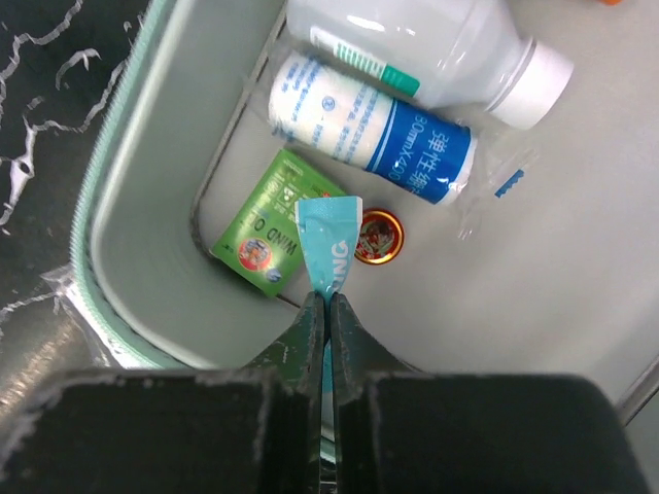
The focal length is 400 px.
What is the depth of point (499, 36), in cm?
13.4
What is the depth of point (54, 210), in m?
0.209
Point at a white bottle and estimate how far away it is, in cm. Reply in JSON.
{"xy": [445, 51], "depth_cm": 13.3}
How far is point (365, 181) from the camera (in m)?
0.182
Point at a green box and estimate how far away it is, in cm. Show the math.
Location: (259, 247)
Edges: (242, 276), (315, 171)
Size in the image = √((315 − 242)² + (276 − 171)²) = 128 px
Actual size ≈ 5.7 cm
Distance from the camera = focal length × actual size / size in the image = 400 × 5.7 / 128 = 17.8 cm
